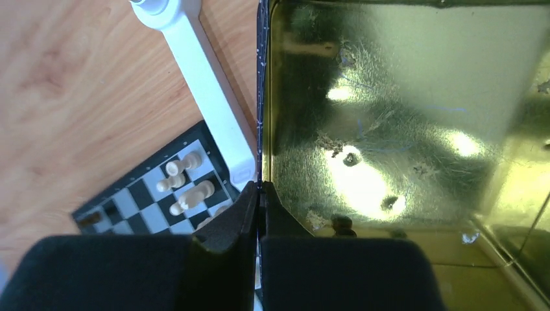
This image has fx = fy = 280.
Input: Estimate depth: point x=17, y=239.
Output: 50.4 cm
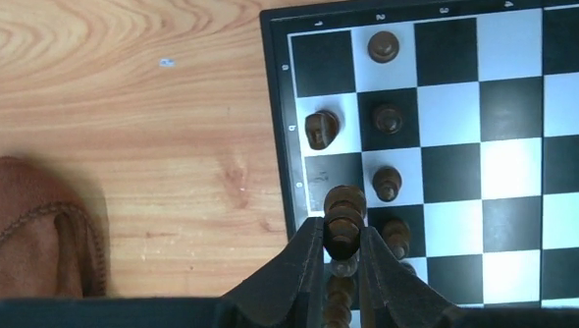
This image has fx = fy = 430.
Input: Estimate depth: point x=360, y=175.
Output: 22.9 cm
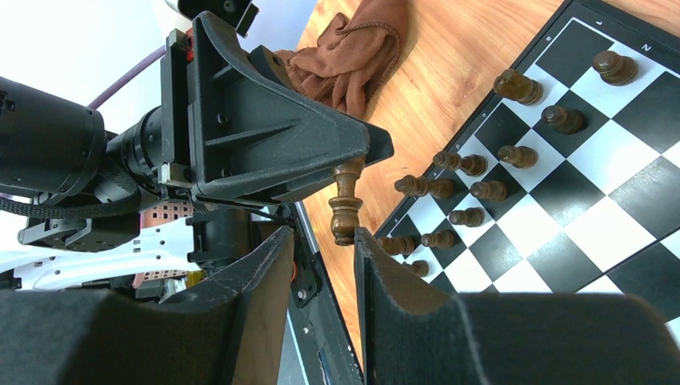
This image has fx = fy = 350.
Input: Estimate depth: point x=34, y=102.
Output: 17.6 cm
